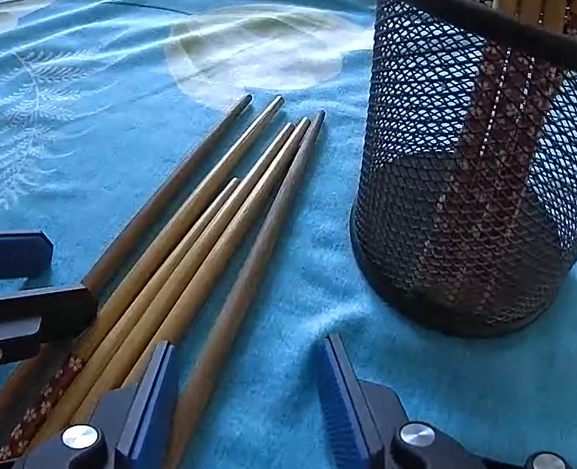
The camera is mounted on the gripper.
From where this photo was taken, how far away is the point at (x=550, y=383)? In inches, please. Approximately 4.7 inches.
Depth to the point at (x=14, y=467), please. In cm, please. Roughly 6.7 centimetres.
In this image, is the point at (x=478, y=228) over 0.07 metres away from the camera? Yes.
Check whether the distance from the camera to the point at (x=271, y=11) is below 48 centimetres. Yes.
